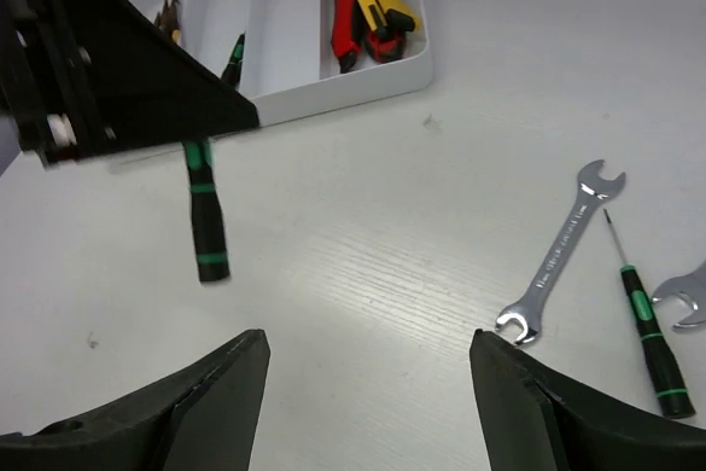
| forward gripper travel left to the green-black screwdriver @ (666, 378) | 5.2 centimeters. |
| forward gripper travel left to the small wrench @ (594, 189) | 19.3 centimeters. |
| the green-black screwdriver @ (666, 378) L/R of the gripper | Right. |
| fingertip-to-small wrench @ (594, 189) lateral offset | 16.5 centimeters right. |
